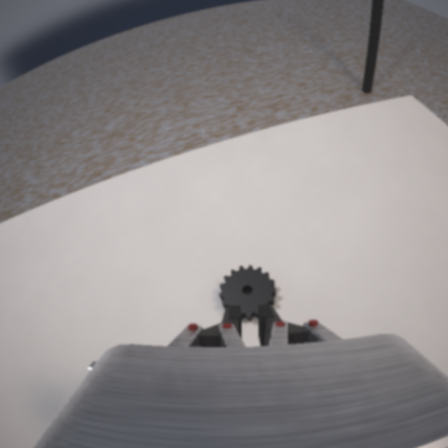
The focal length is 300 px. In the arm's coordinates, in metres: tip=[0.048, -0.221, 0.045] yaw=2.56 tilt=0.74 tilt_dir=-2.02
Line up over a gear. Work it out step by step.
Gear: pixel (246, 284)
Going straight down, the gripper lands at: (254, 338)
Error right in the image ≈ -0.003 m
Error up in the image ≈ 0.037 m
Image right, in the arm's axes = (cos(yaw), sin(yaw)) = (cos(2.56), sin(2.56)) = (-0.836, 0.549)
Image up, in the arm's axes = (-sin(yaw), cos(yaw)) = (-0.549, -0.836)
Move = error right × image right + error up × image up = -0.003 × (-0.836, 0.549) + 0.037 × (-0.549, -0.836) = (-0.018, -0.033) m
New position = tip + move = (0.048, -0.221) + (-0.018, -0.033) = (0.030, -0.254) m
Distance to move = √((-0.018)² + (-0.033)²) = 0.038 m
Lined up before moving (within 0.02 m)? 0.038 ≥ 0.02, so no
